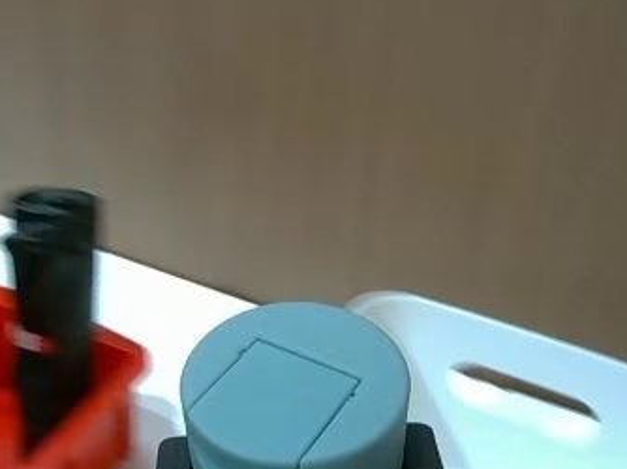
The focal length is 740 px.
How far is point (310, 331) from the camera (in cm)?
15.1
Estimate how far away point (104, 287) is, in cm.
59.4
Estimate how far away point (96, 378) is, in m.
0.418
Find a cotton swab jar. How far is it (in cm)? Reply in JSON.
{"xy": [293, 391], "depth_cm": 14.1}
